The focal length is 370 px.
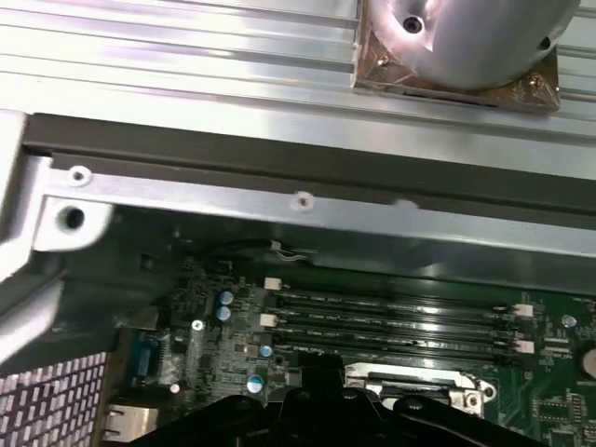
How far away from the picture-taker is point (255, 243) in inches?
7.03

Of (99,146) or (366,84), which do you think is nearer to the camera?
(99,146)

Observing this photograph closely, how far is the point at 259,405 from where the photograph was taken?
4.29 inches

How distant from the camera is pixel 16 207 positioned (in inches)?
3.08

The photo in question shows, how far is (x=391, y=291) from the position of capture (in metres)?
0.231

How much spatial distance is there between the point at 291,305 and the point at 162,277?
0.279 feet

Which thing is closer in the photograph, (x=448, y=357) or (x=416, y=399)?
(x=416, y=399)

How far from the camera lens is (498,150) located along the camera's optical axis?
0.282m

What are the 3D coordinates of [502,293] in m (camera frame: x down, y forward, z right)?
(0.041, 0.233, 0.131)

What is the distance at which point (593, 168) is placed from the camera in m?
0.282

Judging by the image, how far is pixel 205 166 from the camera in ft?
0.275

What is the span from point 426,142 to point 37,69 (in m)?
0.293

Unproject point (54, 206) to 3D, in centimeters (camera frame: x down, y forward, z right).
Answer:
(-0.5, 8.0, -5.3)

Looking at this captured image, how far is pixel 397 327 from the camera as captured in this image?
0.226 m

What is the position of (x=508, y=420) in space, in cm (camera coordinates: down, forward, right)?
(11.5, 22.0, 12.8)

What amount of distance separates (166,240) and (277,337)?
0.315 ft

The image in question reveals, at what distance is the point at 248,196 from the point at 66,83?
25.8cm

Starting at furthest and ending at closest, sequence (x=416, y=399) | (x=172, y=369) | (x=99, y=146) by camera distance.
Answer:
1. (x=172, y=369)
2. (x=416, y=399)
3. (x=99, y=146)

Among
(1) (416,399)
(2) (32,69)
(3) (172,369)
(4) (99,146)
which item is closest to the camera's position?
(4) (99,146)

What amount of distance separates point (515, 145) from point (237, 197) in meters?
0.277

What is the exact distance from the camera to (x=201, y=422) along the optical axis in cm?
9.8

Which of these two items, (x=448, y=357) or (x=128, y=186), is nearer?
(x=128, y=186)

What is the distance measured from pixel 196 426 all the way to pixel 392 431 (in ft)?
0.167
